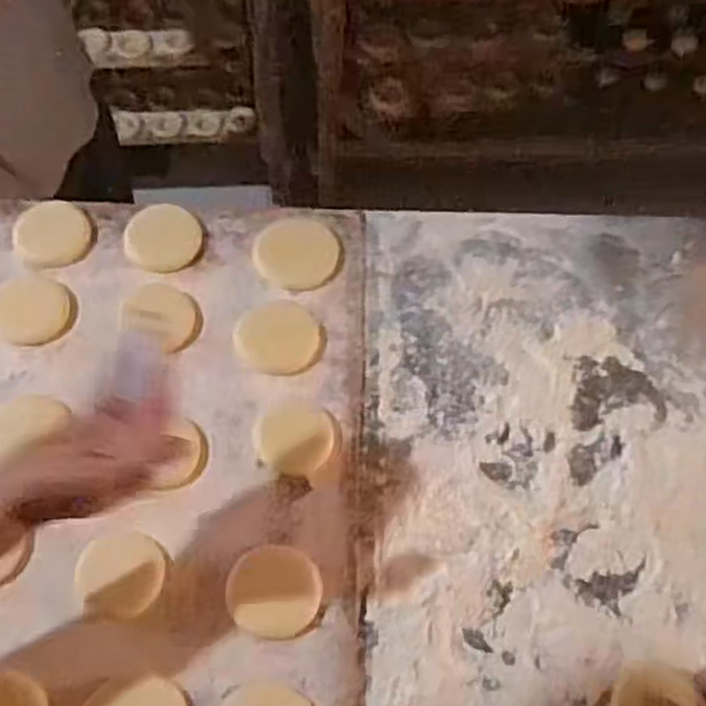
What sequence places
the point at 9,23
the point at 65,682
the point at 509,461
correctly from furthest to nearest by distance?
the point at 9,23
the point at 509,461
the point at 65,682

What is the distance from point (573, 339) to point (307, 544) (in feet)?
0.96

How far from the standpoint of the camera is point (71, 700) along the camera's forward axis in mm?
515

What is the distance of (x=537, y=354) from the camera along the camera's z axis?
2.259ft

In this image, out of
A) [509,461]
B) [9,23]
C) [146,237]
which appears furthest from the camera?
[9,23]

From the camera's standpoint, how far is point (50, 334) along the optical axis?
672 mm

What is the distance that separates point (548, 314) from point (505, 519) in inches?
7.65

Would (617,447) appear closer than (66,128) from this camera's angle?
Yes

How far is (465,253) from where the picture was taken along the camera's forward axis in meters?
0.74

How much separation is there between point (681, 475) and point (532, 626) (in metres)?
0.17

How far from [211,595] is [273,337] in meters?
0.22

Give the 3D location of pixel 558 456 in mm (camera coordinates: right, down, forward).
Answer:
(166, 85, 644)

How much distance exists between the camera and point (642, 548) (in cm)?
60.0

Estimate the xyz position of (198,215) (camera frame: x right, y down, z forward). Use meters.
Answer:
(-0.142, -0.123, 0.743)

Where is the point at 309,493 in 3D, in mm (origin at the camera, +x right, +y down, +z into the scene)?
(-34, 110, 608)

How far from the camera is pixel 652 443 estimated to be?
0.65 meters

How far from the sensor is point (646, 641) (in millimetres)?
568

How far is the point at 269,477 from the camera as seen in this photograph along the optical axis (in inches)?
24.15

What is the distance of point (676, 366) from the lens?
0.69 meters

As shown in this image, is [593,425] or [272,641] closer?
[272,641]

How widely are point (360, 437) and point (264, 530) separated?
110 millimetres

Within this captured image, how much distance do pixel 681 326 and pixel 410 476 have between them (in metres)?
0.28

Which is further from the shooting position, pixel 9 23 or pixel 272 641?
pixel 9 23
